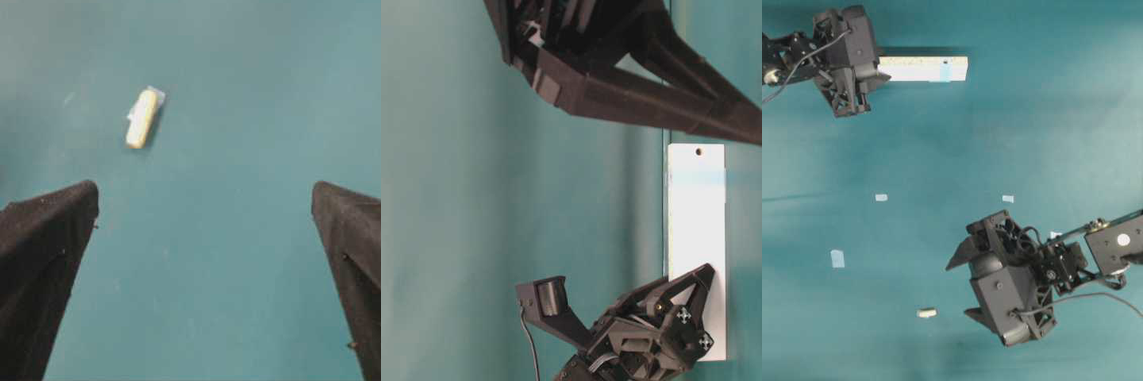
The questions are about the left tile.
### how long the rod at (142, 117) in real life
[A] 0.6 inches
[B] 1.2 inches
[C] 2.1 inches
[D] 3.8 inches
B

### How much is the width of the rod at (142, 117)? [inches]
0.5 inches

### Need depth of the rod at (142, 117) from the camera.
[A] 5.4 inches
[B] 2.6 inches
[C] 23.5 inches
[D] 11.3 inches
D

